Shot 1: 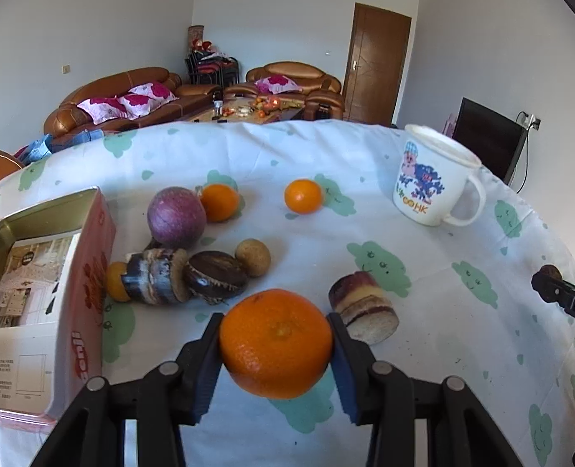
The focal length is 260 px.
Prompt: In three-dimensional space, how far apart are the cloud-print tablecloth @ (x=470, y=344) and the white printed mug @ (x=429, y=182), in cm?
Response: The distance is about 16.8 cm.

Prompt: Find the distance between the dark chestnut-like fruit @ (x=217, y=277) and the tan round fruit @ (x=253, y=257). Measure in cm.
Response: Straight line: 3.6 cm.

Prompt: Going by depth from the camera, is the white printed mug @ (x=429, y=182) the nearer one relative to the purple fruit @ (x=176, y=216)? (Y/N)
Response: N

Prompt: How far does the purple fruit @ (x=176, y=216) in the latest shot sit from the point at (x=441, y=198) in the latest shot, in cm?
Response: Looks like 26.4 cm.

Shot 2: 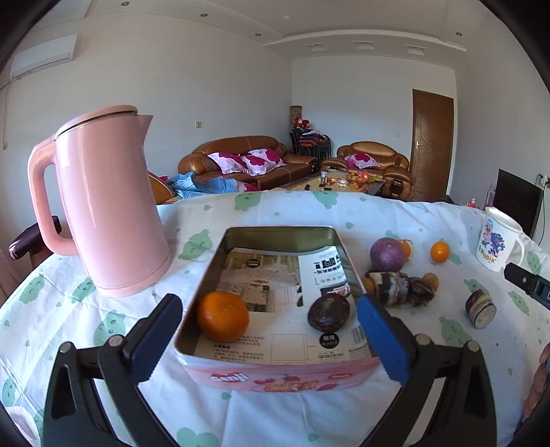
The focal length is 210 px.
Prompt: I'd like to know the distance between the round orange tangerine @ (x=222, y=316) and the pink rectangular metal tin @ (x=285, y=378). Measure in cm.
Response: Looks like 7.3 cm.

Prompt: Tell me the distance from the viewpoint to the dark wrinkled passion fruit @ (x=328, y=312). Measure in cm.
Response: Estimated at 17.5 cm.

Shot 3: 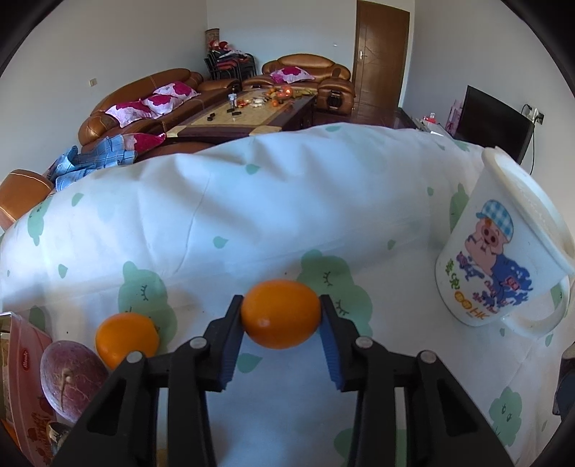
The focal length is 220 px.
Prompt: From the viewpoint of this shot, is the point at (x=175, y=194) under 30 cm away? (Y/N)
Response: Y

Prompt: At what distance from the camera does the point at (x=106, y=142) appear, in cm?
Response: That's 90.7 cm.

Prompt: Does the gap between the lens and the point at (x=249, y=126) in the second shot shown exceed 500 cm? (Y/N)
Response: N

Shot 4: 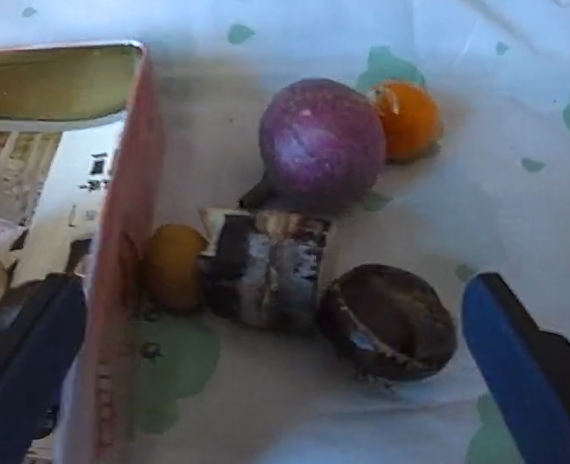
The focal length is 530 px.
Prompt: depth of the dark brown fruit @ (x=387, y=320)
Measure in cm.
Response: Roughly 15.1 cm.

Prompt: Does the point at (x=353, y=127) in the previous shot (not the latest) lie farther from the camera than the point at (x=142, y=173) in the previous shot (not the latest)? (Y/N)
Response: Y

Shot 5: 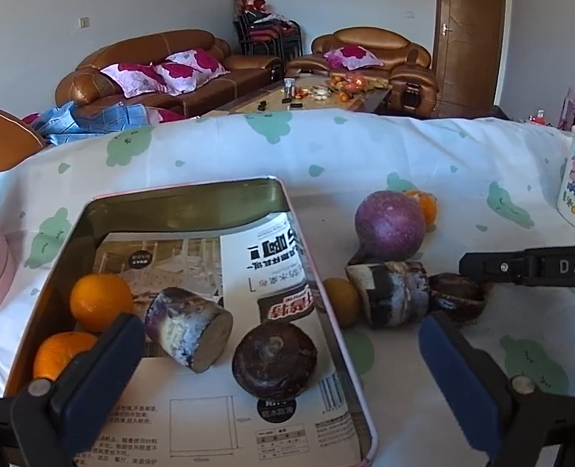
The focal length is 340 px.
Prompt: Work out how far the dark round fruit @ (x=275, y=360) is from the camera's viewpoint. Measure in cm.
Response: Close to 14.4 cm.

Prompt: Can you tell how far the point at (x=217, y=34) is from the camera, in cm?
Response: 352.0 cm from the camera.

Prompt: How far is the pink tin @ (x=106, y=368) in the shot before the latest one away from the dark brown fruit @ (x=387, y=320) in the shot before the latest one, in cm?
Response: roughly 8.0 cm

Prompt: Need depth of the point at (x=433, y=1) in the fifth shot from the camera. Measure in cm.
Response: 302.0 cm or so.

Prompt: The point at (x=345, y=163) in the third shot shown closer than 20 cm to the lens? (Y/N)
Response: Y

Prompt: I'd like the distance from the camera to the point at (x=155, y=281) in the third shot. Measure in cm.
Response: About 13.0 cm from the camera.

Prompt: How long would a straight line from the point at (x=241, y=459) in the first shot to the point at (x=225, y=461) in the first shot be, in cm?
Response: I'd say 0.8 cm.

